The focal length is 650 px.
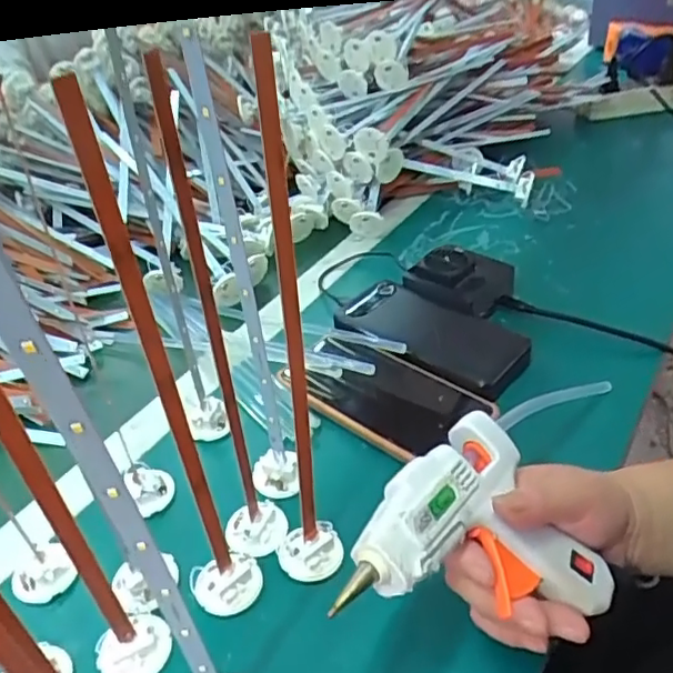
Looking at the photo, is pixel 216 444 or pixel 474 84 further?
pixel 474 84

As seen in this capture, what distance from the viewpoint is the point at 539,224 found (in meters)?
0.694

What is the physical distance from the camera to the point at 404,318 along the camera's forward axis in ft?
1.770

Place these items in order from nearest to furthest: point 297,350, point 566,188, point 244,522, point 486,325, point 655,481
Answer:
point 297,350
point 655,481
point 244,522
point 486,325
point 566,188

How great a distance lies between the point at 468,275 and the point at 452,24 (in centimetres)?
48.6

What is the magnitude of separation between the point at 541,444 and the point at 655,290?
0.327m

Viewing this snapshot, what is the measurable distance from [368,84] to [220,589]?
570 mm

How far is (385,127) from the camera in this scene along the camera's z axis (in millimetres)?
710

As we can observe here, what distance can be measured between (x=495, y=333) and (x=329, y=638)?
273 millimetres

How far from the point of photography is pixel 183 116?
70.3cm

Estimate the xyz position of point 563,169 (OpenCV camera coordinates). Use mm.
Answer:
(272, -200, 775)

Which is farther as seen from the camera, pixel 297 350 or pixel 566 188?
pixel 566 188

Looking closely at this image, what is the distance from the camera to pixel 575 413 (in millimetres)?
464

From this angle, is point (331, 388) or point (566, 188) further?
point (566, 188)

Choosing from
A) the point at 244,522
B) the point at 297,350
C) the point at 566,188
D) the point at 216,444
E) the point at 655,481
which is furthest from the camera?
the point at 566,188

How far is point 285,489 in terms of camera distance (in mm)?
438

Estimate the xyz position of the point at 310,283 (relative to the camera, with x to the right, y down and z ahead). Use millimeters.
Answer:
(-26, -52, 640)

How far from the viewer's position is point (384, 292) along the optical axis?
57.4 cm

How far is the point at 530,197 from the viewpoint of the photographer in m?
0.704

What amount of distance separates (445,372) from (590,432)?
0.110 metres

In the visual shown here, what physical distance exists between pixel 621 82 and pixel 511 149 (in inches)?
8.64

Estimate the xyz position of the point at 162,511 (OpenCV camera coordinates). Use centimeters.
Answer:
(-11.6, 11.7, 43.2)

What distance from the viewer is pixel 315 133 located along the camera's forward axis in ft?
2.263
